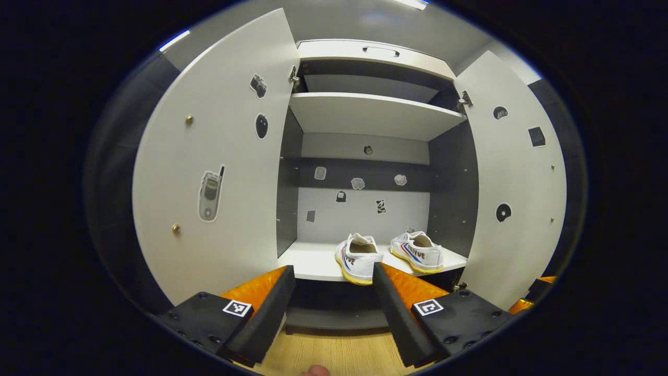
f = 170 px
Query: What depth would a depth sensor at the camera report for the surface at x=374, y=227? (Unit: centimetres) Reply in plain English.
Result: Around 59.9 centimeters.
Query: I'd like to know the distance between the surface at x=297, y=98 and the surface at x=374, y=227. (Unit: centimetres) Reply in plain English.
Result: I get 54.2 centimeters.
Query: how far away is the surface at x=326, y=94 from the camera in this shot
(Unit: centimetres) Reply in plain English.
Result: Somewhere near 33.3 centimeters.
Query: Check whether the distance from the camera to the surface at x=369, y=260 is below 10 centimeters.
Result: Nope
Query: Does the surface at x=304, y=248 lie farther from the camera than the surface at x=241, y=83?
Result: Yep
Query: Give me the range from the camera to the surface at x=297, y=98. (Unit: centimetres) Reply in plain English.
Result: Around 34.5 centimeters.
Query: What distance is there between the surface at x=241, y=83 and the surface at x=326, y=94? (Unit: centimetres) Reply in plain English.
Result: It's about 24.3 centimeters.
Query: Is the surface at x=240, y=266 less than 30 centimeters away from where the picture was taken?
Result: Yep
